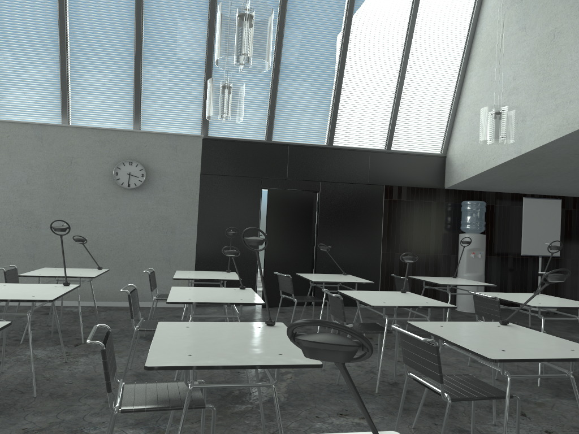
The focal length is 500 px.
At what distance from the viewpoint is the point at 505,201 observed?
28.2ft

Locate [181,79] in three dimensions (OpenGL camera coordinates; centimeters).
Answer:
(-157, 201, -731)

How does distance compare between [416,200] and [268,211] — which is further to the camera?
[416,200]

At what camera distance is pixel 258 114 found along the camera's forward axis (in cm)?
766

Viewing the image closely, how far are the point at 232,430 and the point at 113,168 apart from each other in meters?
5.09

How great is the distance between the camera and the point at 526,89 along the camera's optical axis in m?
6.49

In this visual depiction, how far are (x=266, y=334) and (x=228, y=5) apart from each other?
204cm

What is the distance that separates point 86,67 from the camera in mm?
7048

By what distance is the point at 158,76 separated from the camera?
7.26 metres

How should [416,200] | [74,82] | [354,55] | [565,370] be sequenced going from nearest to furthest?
[565,370] → [74,82] → [354,55] → [416,200]

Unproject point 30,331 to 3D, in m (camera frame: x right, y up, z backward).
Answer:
(-1.78, -0.79, -3.44)

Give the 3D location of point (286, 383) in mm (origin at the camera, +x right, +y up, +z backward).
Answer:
(-24, -1299, -3911)

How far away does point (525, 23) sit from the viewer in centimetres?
662

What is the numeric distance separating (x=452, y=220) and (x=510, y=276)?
4.75 ft

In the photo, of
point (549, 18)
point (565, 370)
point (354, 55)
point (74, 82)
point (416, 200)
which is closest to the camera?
point (565, 370)

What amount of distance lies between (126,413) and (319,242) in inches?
200

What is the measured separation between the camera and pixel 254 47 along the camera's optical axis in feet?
10.3

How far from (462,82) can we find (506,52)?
1.10 metres

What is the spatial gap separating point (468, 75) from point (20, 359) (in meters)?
7.16

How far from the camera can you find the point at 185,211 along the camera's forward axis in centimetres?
732

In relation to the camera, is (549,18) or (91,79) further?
(91,79)

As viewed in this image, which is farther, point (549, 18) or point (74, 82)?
point (74, 82)

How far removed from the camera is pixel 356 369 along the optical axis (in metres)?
4.39
